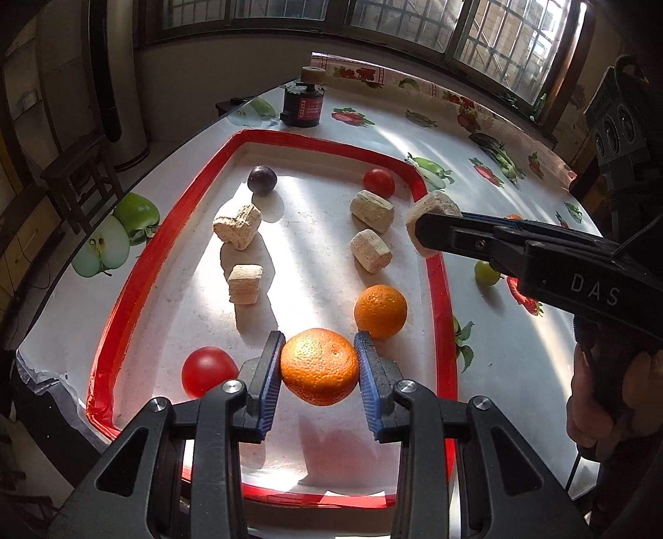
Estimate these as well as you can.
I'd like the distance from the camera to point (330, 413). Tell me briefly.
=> The scene depth at point (330, 413) is 13.4 cm.
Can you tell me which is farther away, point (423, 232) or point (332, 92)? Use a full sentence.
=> Of point (423, 232) and point (332, 92), the more distant from the viewpoint is point (332, 92).
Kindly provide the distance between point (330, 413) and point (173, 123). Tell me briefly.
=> distance from point (330, 413) to point (173, 123) is roughly 204.9 cm
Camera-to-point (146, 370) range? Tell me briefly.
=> The camera sees point (146, 370) at a depth of 12.4 cm.
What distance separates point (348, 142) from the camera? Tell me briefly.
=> The distance from the camera to point (348, 142) is 32.4 cm.
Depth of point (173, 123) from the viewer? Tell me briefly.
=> The depth of point (173, 123) is 142.1 cm.
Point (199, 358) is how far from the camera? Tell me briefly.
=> Measured from the camera, point (199, 358) is 11.4 cm away.
